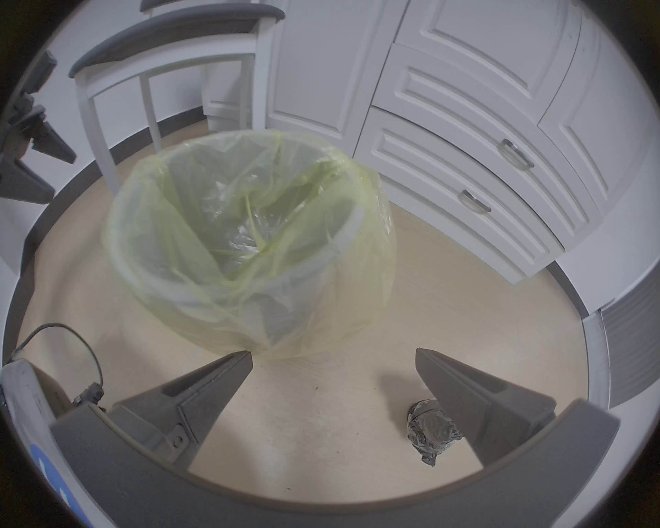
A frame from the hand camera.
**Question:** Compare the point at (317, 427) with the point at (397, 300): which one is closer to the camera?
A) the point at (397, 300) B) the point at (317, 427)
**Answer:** B

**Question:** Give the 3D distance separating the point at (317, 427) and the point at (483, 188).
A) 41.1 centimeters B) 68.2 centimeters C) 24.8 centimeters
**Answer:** B

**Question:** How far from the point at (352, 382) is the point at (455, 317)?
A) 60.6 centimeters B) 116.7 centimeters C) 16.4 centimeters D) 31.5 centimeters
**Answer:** D

